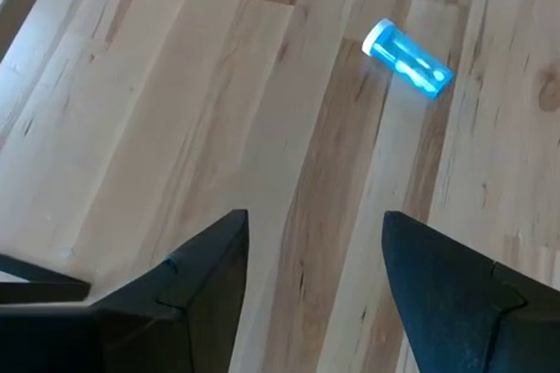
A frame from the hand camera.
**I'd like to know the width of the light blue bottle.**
Around 23 mm

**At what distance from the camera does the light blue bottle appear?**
Around 279 mm

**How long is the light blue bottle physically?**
Around 64 mm

